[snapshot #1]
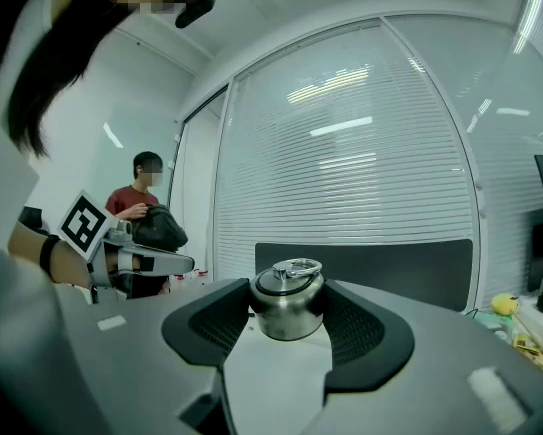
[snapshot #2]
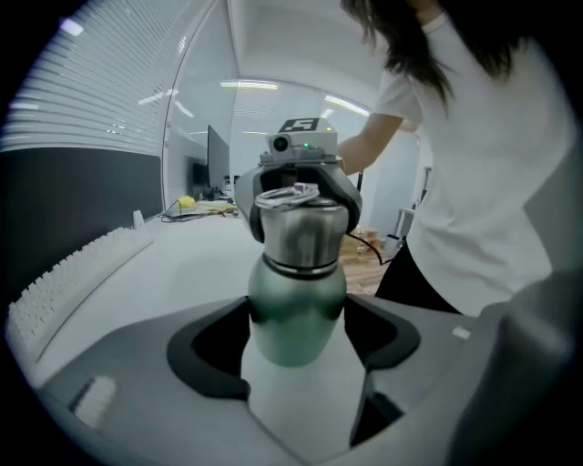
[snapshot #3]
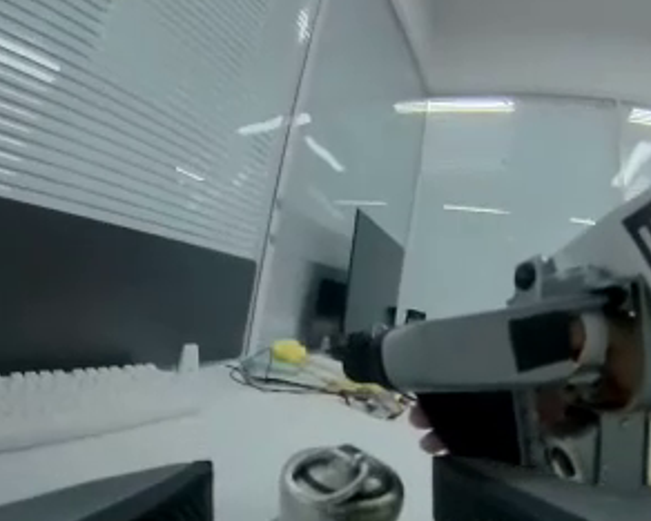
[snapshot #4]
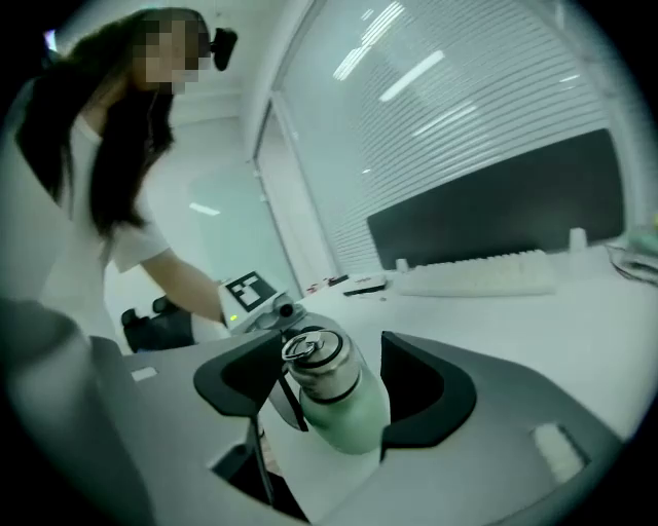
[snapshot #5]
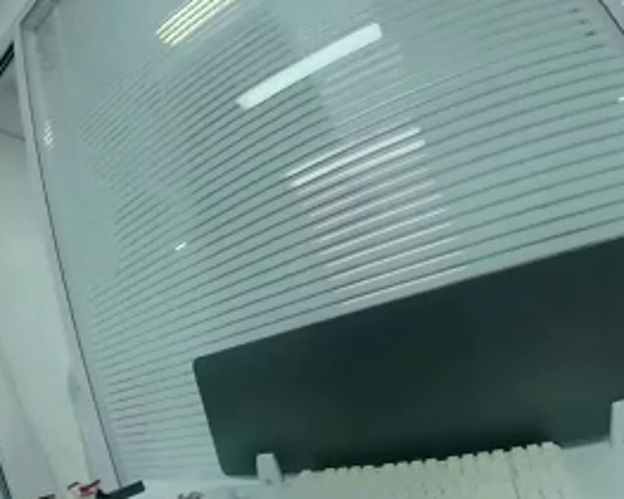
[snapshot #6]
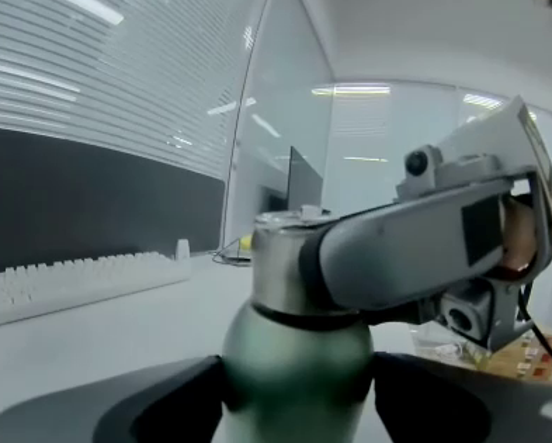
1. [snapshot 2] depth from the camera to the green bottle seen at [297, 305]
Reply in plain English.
About 8 cm.
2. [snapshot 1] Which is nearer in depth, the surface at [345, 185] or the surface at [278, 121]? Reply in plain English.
The surface at [345, 185] sits closer.
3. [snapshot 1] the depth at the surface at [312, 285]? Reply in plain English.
It's 9 cm away.
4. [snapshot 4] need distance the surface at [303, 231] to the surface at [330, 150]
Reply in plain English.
I'd say 139 cm.
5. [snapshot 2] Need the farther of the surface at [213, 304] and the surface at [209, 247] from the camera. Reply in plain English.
The surface at [209, 247], by depth.
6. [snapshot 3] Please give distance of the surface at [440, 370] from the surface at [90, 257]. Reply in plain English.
I get 49 cm.
